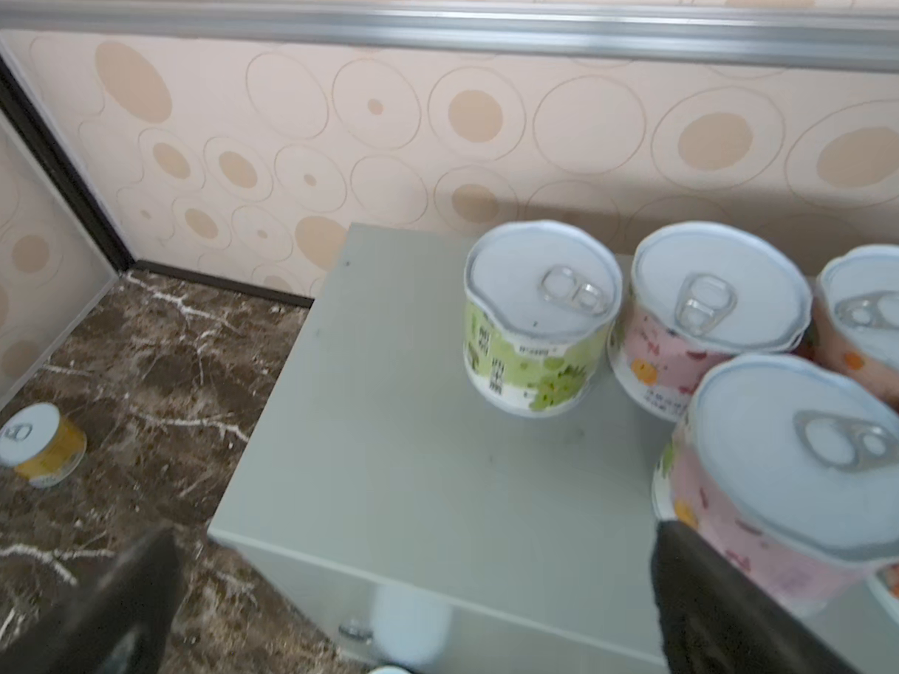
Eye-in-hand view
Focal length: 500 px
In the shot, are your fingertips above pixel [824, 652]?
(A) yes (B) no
A
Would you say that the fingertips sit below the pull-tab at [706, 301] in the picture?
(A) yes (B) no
A
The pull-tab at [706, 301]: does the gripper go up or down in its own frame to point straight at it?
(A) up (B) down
B
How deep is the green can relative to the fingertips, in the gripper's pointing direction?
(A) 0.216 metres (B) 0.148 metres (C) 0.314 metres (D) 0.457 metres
B
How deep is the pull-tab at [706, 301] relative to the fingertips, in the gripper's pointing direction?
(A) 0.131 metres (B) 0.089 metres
A
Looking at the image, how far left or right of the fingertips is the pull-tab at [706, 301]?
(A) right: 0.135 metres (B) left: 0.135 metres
A
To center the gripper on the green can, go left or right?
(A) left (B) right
B
